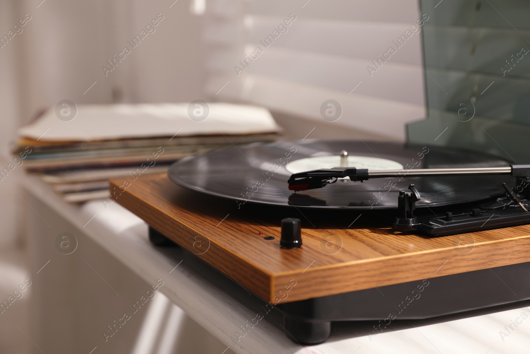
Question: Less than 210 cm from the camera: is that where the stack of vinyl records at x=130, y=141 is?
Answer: Yes.

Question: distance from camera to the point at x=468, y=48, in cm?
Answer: 85.8 cm.

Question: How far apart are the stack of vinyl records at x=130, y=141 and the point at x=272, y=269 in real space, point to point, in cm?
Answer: 49.1 cm.

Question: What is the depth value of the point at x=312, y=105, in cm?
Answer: 121.7 cm.

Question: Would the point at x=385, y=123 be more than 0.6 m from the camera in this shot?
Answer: Yes.

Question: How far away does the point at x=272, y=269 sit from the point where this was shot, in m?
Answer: 0.546 m.

